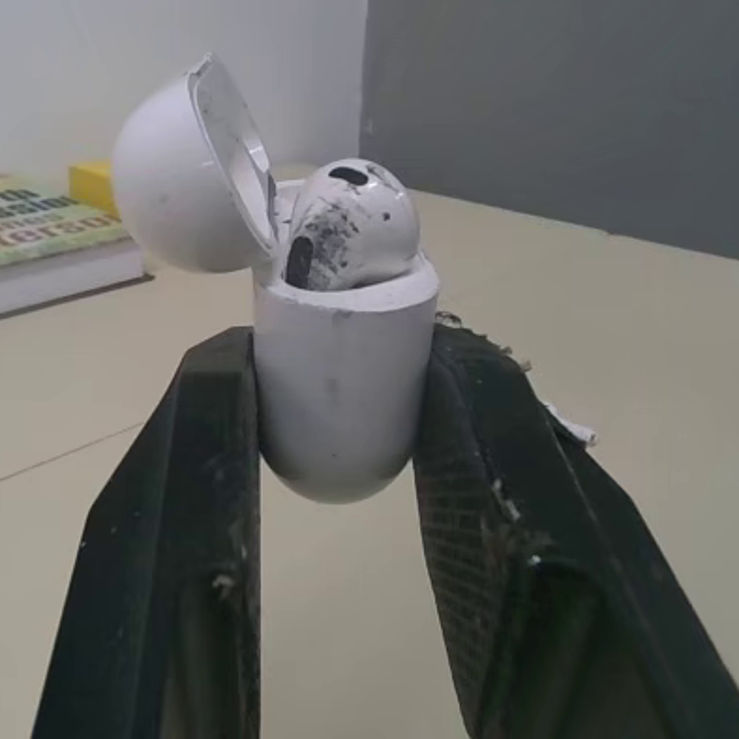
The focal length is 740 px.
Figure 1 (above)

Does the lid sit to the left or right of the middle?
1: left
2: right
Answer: 1
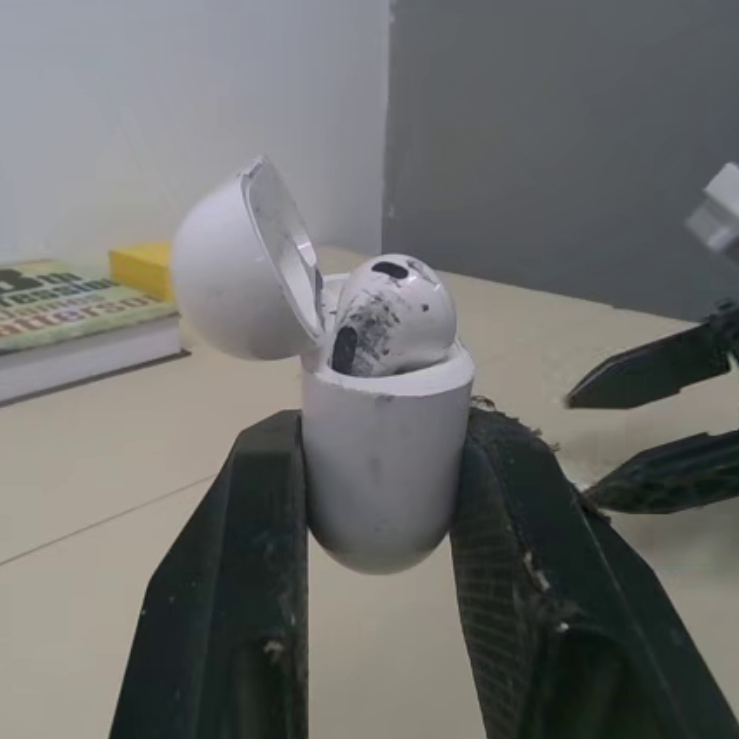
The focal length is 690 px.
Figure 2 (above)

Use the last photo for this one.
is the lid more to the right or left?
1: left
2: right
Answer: 1
